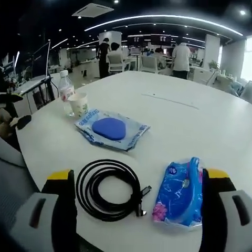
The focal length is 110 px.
I'd like to know the distance between the white table @ (219, 131) and the spot at (223, 60). Measure in feet. Return JSON.
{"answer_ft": 20.0}
From where this photo was taken, how far away is the spot at (112, 37) (feet)? Return JSON.
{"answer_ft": 11.7}
which of the spot at (223, 60) and the white table @ (219, 131) does the camera see from farther away
Return JSON.
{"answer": "spot at (223, 60)"}
